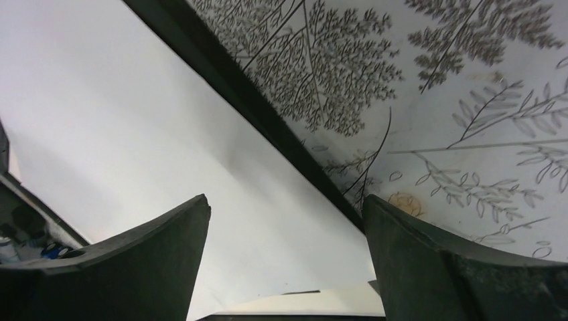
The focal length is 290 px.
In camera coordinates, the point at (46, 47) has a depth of 19.4 centimeters.
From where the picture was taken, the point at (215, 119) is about 16.3 centimeters away.
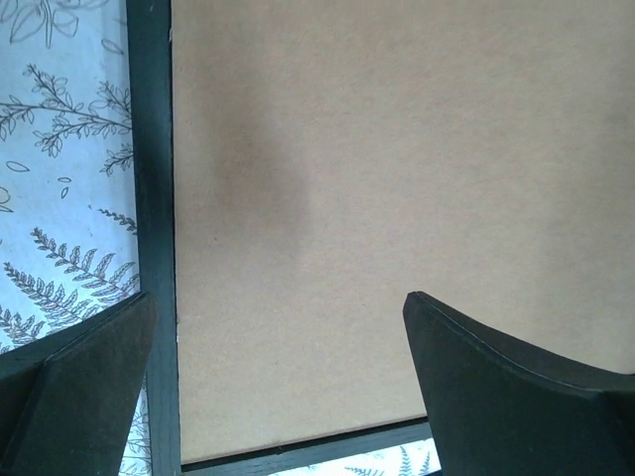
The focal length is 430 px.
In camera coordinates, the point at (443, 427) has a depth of 11.7 centimeters.
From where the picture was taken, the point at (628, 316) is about 33.7 centimeters away.
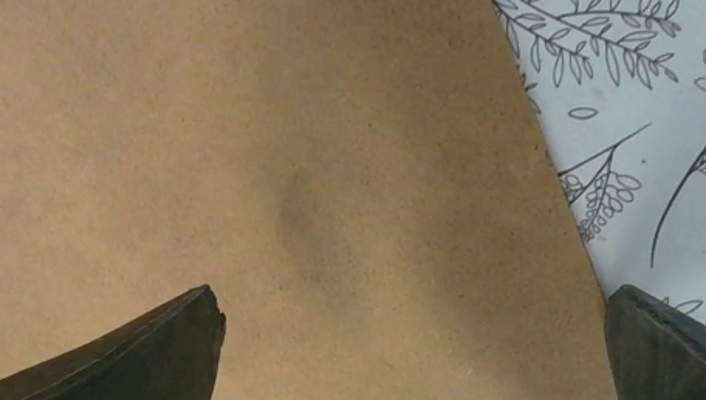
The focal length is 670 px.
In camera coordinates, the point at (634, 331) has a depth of 12.4 centimeters.
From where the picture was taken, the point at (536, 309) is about 15.6 centimeters away.
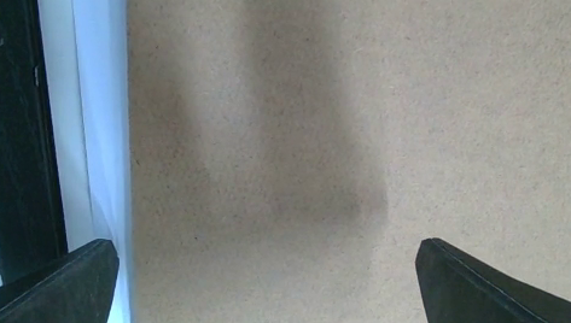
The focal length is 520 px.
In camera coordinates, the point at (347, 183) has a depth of 16.6 centimeters.
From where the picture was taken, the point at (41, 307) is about 9.9 centimeters away.
